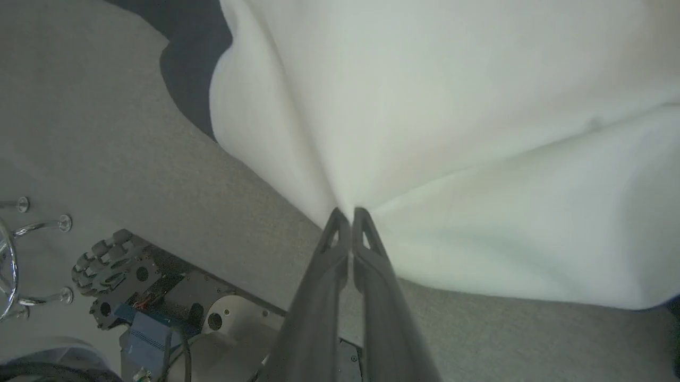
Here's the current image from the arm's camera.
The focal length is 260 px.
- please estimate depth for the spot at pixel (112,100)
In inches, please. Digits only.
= 7.8
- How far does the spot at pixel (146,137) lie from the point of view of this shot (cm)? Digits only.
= 19.9
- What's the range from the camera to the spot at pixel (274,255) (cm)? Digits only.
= 19.2
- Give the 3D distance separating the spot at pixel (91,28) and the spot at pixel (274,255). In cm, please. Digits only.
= 21.9
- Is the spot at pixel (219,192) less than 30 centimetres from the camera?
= yes
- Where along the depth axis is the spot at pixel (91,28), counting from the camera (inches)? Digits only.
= 7.3
